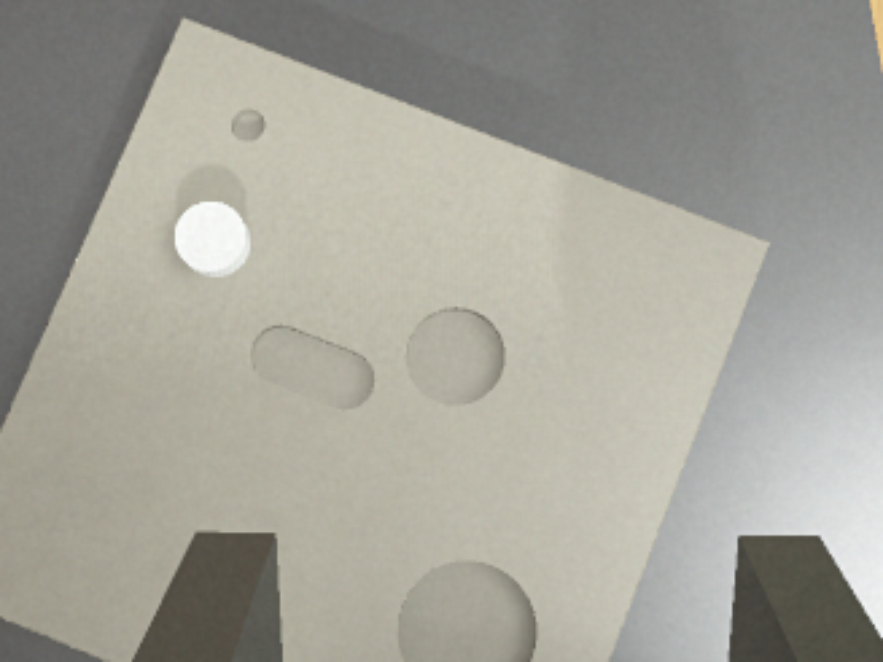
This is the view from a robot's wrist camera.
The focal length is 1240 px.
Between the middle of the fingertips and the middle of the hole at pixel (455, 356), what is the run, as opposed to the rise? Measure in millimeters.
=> 55 millimetres
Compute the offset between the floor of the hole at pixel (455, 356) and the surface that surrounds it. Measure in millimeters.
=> 5 millimetres
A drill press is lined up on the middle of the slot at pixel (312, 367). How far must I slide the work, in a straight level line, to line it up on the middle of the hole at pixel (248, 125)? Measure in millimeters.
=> 67 millimetres
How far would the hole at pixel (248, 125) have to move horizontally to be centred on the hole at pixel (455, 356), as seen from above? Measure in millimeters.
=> 83 millimetres
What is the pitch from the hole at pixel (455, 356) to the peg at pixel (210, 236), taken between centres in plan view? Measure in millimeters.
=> 70 millimetres
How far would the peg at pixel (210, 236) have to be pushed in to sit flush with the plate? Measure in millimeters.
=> 7 millimetres
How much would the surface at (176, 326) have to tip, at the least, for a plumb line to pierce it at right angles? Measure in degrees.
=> 0 deg
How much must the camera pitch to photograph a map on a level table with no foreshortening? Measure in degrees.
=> 10 deg
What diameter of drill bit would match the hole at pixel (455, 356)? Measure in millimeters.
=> 26 millimetres
